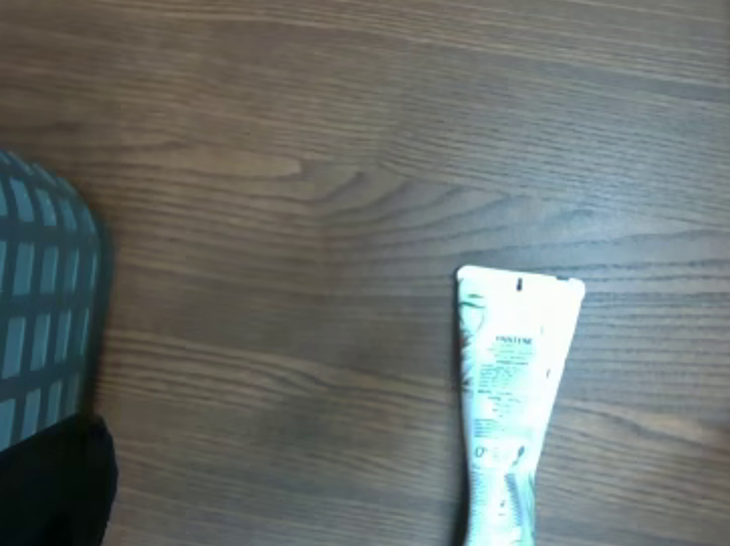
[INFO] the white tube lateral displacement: Right: 42 millimeters.
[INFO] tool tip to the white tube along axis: 260 millimeters.
